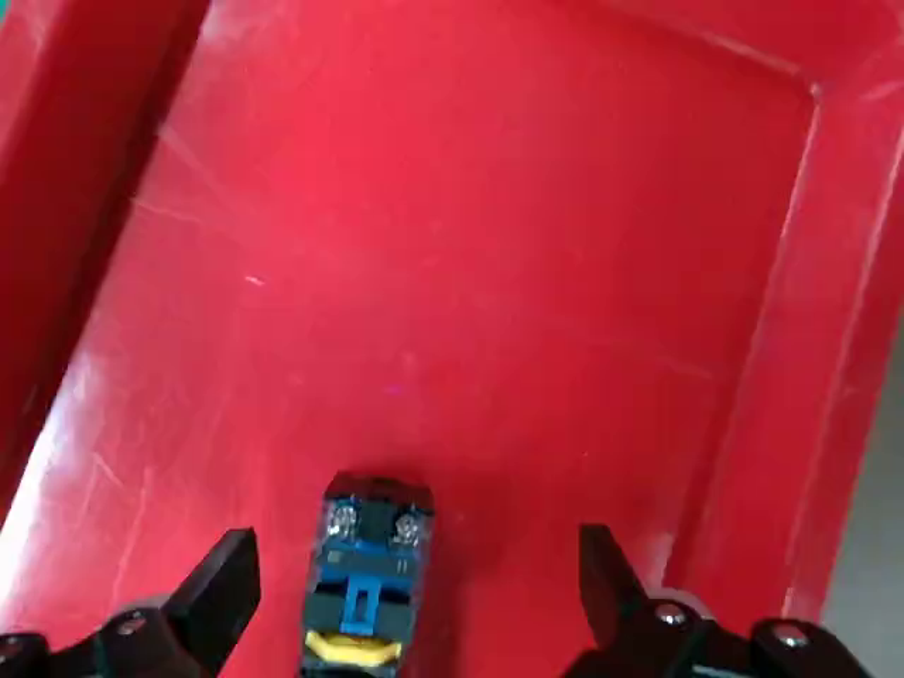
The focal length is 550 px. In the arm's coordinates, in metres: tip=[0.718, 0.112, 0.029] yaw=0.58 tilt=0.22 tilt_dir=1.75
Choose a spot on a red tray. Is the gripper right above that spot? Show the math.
Red tray: at (547, 260)
Spot straight below the gripper: (423, 533)
Offset right in the image ≈ 0.041 m
Offset up in the image ≈ 0.083 m
Image right, in the arm's axes = (cos(yaw), sin(yaw)) = (cos(0.58), sin(0.58)) = (0.836, 0.548)
Image up, in the arm's axes = (-sin(yaw), cos(yaw)) = (-0.548, 0.836)
Move = offset right × image right + offset up × image up = 0.041 × (0.836, 0.548) + 0.083 × (-0.548, 0.836) = (-0.011, 0.092) m
Goal = tip + move = (0.718, 0.112) + (-0.011, 0.092) = (0.707, 0.204) m
Length of the move = √((-0.011)² + 0.092²) = 0.093 m
Lined up (within 0.02 m)? 0.093 ≥ 0.02, so no
